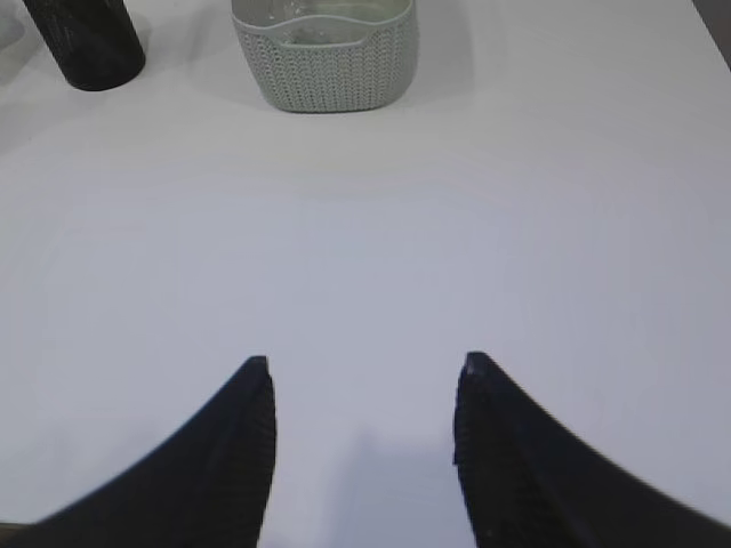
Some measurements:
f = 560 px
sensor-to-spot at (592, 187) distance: 442 mm
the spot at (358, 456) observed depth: 326 mm
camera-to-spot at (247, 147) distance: 488 mm
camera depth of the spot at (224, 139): 495 mm
